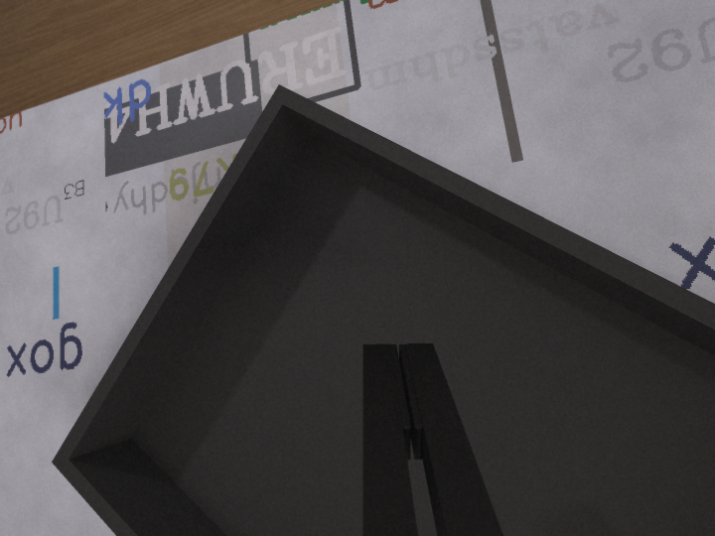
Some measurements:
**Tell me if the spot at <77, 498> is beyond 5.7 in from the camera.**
Yes.

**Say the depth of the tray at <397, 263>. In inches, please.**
8.1

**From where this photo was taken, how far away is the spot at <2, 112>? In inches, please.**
56.1

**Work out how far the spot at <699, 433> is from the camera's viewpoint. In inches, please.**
6.4

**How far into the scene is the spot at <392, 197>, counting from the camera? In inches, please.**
8.3

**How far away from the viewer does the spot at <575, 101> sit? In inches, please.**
7.7

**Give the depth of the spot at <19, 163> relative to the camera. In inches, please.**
11.6

